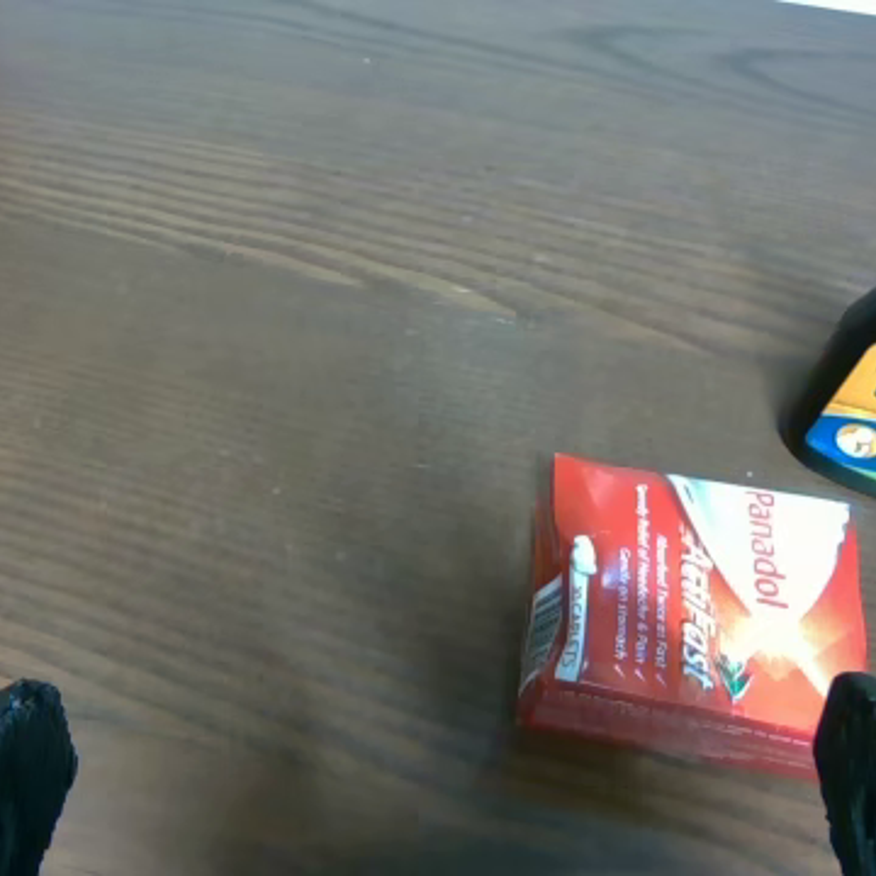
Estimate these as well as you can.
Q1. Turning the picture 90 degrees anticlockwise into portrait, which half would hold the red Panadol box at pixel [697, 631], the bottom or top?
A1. top

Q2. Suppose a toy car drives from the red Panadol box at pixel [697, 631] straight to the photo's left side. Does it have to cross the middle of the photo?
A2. yes

